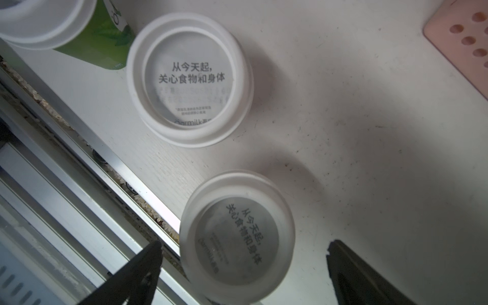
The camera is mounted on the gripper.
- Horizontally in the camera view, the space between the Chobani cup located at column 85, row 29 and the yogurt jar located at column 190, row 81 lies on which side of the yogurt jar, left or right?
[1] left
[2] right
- [1]
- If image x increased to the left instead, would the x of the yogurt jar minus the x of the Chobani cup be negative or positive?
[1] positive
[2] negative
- [2]
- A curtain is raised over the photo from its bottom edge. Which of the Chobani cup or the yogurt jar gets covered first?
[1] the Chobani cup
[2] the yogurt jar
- [2]
